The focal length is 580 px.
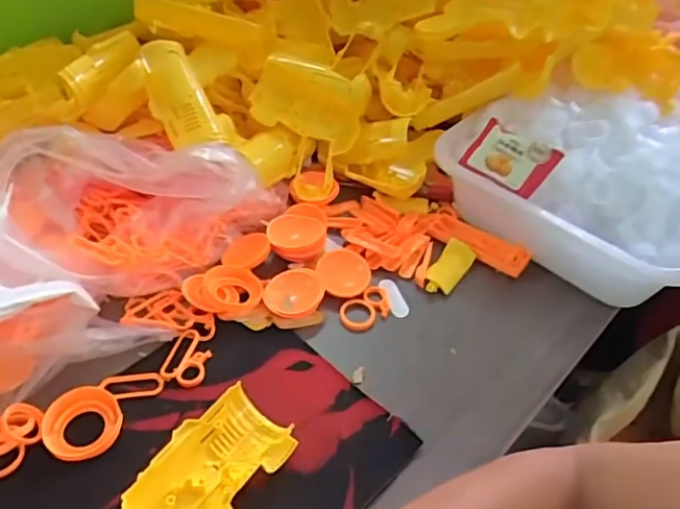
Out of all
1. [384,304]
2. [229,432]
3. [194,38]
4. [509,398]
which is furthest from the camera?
[194,38]

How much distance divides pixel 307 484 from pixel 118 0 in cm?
73.2

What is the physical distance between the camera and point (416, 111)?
707 mm

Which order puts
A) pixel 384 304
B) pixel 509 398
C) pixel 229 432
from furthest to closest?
1. pixel 384 304
2. pixel 509 398
3. pixel 229 432

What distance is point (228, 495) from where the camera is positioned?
419 millimetres

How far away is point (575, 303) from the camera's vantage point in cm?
61.4

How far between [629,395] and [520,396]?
0.402 meters

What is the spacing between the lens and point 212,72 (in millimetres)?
698

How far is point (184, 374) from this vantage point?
1.684 ft

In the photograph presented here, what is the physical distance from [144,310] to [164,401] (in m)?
0.109

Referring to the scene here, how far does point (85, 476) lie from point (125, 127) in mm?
379

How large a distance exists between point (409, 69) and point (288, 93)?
18.7cm

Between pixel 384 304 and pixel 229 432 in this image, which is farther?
pixel 384 304

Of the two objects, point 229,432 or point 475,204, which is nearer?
point 229,432

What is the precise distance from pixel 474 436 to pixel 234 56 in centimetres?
49.4

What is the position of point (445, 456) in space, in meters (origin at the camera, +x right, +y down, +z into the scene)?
(0.085, 0.163, 0.469)

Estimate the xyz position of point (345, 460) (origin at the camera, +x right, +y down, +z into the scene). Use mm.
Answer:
(5, 166, 469)

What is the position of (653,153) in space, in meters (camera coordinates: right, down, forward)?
(0.340, -0.109, 0.632)

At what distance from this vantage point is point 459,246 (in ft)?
2.073

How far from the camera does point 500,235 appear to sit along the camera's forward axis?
63.8 cm

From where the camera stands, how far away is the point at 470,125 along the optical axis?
0.682 m

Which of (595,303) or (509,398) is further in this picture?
(595,303)

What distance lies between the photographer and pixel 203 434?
1.481 feet
